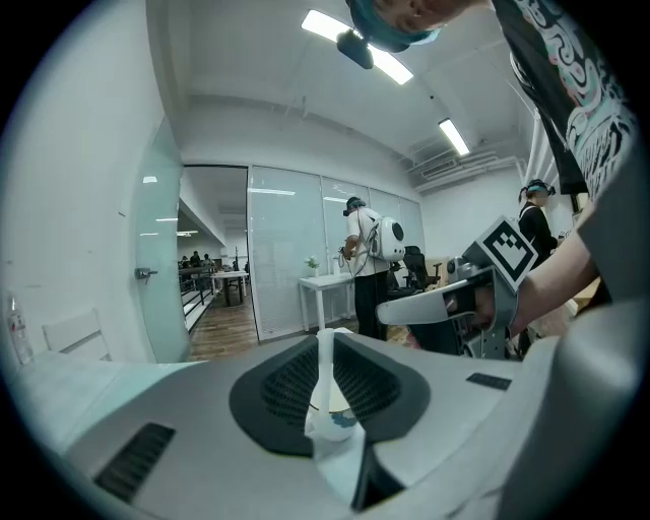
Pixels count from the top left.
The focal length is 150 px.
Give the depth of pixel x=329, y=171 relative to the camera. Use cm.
228.4 centimetres, roughly.

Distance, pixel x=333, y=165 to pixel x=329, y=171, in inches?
Estimated: 6.5 inches.

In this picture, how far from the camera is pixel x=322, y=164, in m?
Somewhere near 2.224 metres.

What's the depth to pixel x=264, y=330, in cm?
Its depth is about 169.4 centimetres.

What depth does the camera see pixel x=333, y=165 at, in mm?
The camera is 2326 millimetres from pixel x=333, y=165.

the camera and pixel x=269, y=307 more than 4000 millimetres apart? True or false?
False

